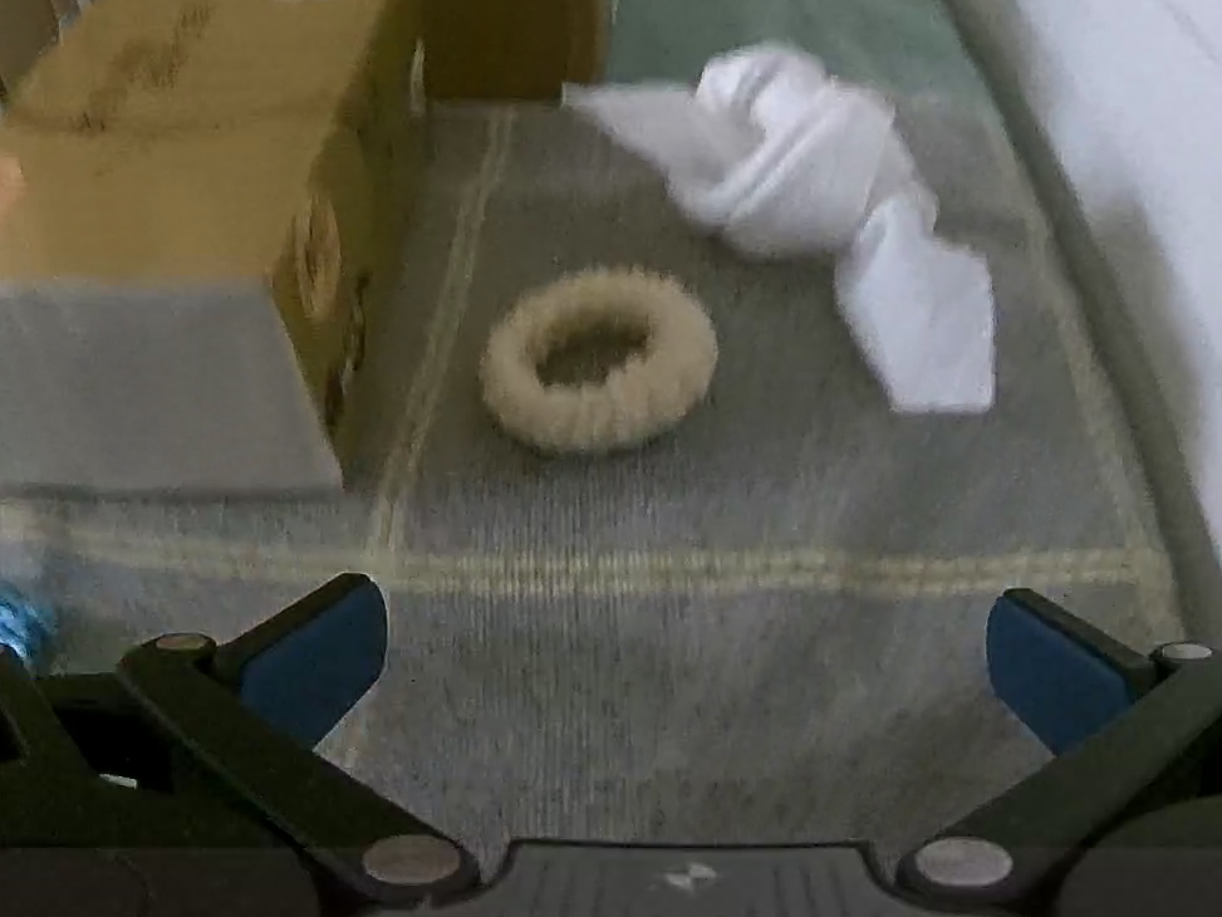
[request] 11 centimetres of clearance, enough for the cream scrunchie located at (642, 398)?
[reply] yes
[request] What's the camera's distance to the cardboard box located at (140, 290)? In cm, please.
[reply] 13.1 centimetres
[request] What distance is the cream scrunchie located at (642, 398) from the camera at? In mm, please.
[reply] 174 millimetres
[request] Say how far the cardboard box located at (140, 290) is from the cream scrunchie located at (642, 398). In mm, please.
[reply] 92 millimetres
